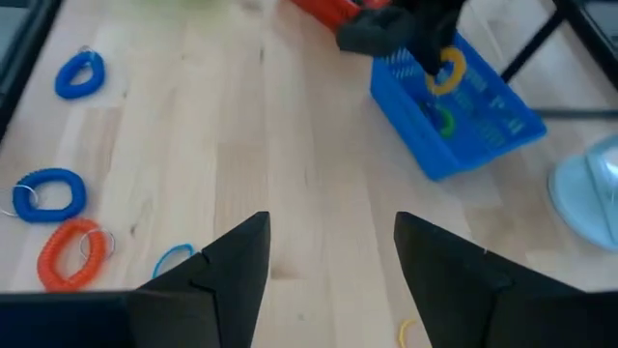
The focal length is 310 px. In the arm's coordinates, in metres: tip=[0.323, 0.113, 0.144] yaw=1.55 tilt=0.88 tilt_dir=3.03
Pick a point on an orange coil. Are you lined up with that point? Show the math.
Orange coil: at (78, 226)
Where the gripper would land if lowered vertically: (300, 294)
Offset right in the picture ≈ -0.177 m
Offset up in the picture ≈ 0.045 m
Picture right, in the arm's axes = (cos(yaw), sin(yaw)) = (cos(1.55), sin(1.55)) = (0.021, 1.000)
Picture up, in the arm's axes = (-sin(yaw), cos(yaw)) = (-1.000, 0.021)
Move = offset right × picture right + offset up × picture up = -0.177 × (0.021, 1.000) + 0.045 × (-1.000, 0.021) = (-0.049, -0.176) m
Target = tip + move = (0.323, 0.113) + (-0.049, -0.176) = (0.274, -0.063) m
Length of the move = √((-0.049)² + (-0.176)²) = 0.183 m
Lined up (within 0.02 m)? 0.183 ≥ 0.02, so no
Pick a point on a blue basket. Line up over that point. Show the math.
Blue basket: at (498, 125)
Where the gripper would land if lowered vertically: (300, 294)
Offset right in the picture ≈ 0.206 m
Offset up in the picture ≈ 0.166 m
Picture right, in the arm's axes = (cos(yaw), sin(yaw)) = (cos(1.55), sin(1.55)) = (0.021, 1.000)
Picture up, in the arm's axes = (-sin(yaw), cos(yaw)) = (-1.000, 0.021)
Move = offset right × picture right + offset up × picture up = 0.206 × (0.021, 1.000) + 0.166 × (-1.000, 0.021) = (-0.162, 0.209) m
Target = tip + move = (0.323, 0.113) + (-0.162, 0.209) = (0.161, 0.322) m
Length of the move = √((-0.162)² + 0.209²) = 0.264 m
Already lined up (within 0.02 m)? 0.264 ≥ 0.02, so no
